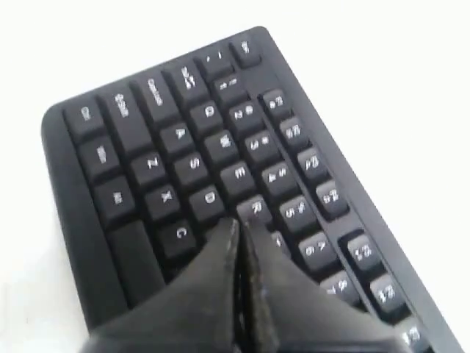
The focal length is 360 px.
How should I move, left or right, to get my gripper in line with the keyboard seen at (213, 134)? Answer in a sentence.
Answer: To grasp the keyboard seen at (213, 134), the jaws have to slide left.
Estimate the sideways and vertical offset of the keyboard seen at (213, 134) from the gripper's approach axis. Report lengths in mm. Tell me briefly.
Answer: Go 12 millimetres to the left and 20 millimetres up.
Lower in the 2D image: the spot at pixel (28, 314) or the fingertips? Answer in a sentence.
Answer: In the 2D image, the spot at pixel (28, 314) appears lower than the fingertips.
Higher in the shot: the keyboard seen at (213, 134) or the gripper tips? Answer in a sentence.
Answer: In the shot, the keyboard seen at (213, 134) appears higher than the gripper tips.
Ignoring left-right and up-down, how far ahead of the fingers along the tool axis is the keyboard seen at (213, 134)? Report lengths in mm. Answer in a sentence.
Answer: Measured along the approach axis, the fingertips are short of the keyboard seen at (213, 134) by 84 millimetres.
